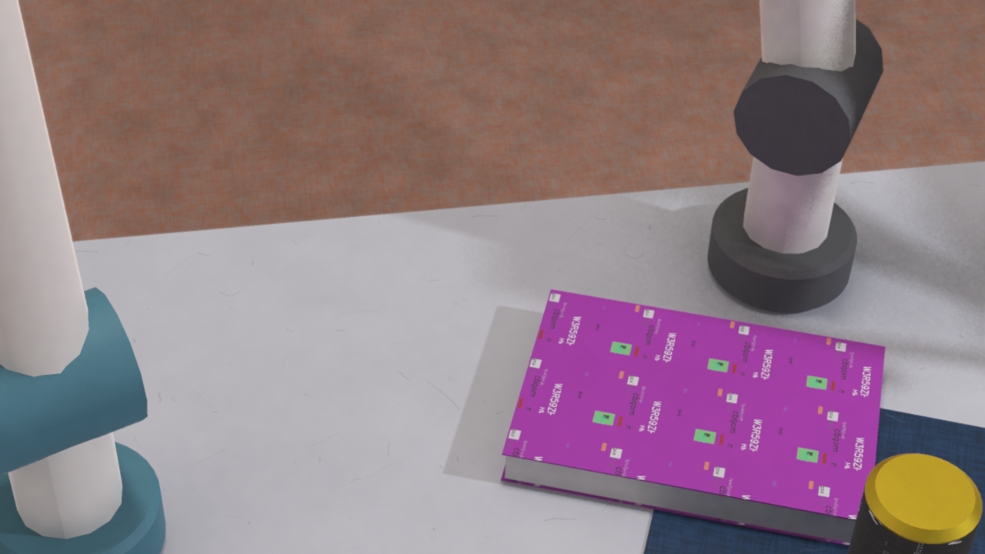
Pick the nearer of the point at (29, 188) and the point at (469, 389). -> The point at (29, 188).
What depth would a depth sensor at the camera report for the book at pixel (698, 416) in cm? -> 98.8 cm.
For this image, determine the depth of the point at (420, 334). Report lengths in cm. -> 106.4 cm.
Is the point at (151, 385) nearer the camera than the point at (108, 367) is? -> No.
What's the length of the vector from the book at pixel (698, 416) to the point at (469, 389) in cm? -> 13.6 cm.
Find the distance between the point at (29, 188) and the point at (108, 367). Report lengths in cm. -> 10.6 cm.
Please report the distance between the lens and the point at (740, 24). Report lengths in cm. -> 250.0 cm.
